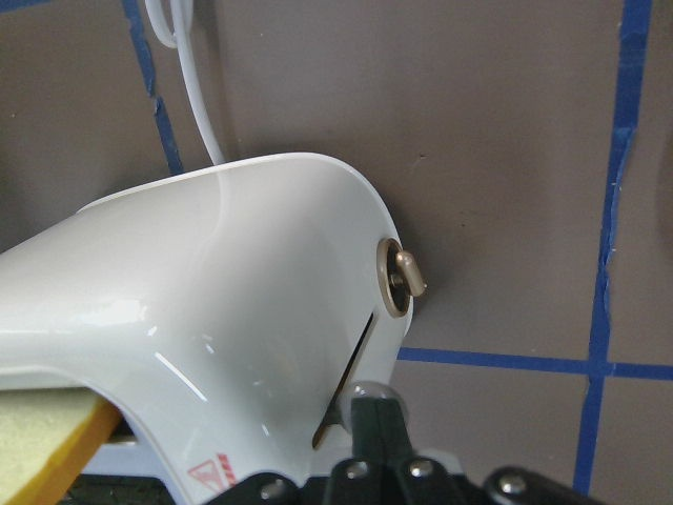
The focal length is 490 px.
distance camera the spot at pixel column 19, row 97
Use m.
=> 0.317 meters from the camera.
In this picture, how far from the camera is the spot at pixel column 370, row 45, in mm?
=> Depth: 237 millimeters.
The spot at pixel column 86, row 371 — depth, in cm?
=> Close to 14.6 centimeters.
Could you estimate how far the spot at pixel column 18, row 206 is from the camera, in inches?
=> Estimated at 14.4 inches.
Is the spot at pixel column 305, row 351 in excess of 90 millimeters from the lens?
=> Yes
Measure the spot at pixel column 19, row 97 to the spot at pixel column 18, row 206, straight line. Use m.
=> Roughly 0.089 meters.
